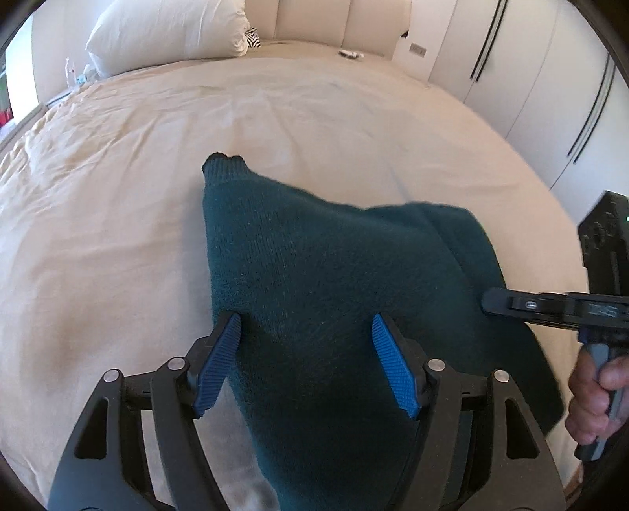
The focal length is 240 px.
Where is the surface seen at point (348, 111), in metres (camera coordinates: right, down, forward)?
(0.078, -0.281, 0.405)

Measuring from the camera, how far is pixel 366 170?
290 millimetres

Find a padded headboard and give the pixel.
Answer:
[342,19]

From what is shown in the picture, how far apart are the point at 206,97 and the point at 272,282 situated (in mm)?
427

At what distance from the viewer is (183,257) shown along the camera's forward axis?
0.18 m

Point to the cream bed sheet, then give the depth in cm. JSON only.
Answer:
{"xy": [117, 196], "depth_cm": 19.6}

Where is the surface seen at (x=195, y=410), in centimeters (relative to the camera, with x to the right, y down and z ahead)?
(-3.4, 4.6, 5.8)

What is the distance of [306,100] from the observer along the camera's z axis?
16.02 inches

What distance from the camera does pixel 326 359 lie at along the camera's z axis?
117 millimetres

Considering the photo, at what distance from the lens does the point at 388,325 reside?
104mm

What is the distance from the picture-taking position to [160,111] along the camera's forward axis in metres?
0.31

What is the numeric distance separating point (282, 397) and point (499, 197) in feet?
1.59

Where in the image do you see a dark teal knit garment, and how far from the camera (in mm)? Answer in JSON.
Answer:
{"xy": [322, 275], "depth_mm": 139}

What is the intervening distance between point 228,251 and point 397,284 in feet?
0.35

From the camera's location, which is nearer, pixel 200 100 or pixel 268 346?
pixel 268 346

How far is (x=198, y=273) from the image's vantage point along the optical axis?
0.17m

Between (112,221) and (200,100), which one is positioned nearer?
(112,221)

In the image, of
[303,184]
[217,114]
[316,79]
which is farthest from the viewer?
[316,79]

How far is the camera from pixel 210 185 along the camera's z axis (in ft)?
0.58

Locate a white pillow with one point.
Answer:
(169, 35)

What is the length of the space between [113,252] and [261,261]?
0.470ft
